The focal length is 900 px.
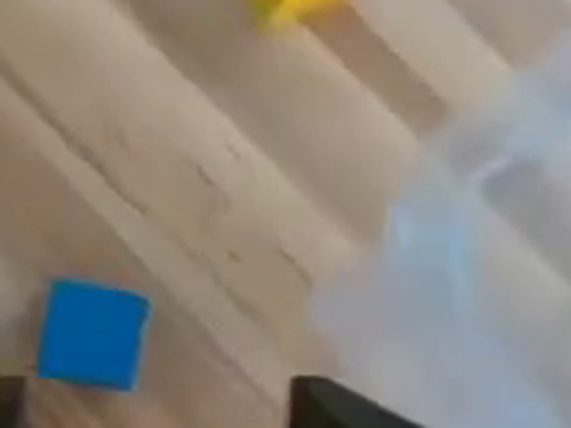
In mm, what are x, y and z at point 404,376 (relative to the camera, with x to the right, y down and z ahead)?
(39, 56, 320)

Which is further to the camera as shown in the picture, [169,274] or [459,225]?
[459,225]

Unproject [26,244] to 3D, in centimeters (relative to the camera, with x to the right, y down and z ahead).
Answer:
(-8.8, 1.0, 29.5)

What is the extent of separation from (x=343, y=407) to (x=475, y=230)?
0.245 meters

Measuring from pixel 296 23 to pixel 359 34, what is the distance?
23 mm

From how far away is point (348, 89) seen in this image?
0.333 metres

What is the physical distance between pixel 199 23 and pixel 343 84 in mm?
55

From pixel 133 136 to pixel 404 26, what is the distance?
10.6cm

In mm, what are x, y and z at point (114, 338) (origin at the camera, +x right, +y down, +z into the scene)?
(-52, 38, 267)

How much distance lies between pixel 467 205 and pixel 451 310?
0.038 metres

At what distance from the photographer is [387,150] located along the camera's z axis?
33.3 cm

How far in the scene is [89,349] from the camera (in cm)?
26.5

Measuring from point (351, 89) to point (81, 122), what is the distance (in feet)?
0.317

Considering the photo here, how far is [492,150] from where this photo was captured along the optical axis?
1.123 ft

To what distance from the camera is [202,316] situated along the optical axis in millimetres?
307

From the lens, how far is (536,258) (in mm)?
340

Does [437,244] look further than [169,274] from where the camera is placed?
Yes

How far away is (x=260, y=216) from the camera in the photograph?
1.041 feet

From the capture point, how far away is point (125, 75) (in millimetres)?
314

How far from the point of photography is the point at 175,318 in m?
0.304
